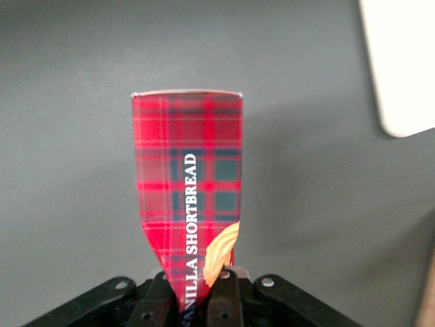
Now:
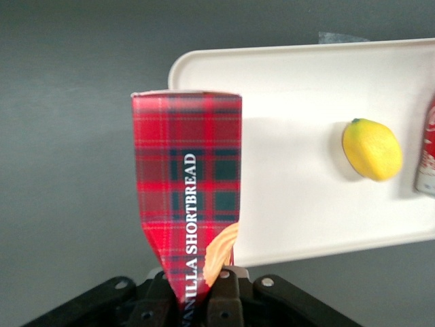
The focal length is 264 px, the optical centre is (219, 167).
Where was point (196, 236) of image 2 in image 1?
moved
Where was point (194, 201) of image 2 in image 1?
moved
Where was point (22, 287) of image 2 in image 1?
[251, 181]
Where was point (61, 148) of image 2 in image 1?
[269, 57]
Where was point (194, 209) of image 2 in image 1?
moved
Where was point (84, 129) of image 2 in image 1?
[285, 37]
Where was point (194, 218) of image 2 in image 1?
moved
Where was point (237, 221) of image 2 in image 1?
moved
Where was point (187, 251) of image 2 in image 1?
moved
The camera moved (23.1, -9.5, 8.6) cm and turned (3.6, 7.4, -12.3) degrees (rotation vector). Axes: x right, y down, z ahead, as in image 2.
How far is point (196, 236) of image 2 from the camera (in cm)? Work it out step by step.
Same point in image 1: it moved, so can't triangulate
Depth ≈ 10.2 cm
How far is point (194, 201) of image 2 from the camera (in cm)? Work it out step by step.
Same point in image 1: it moved, so can't triangulate
Depth ≈ 10.1 cm
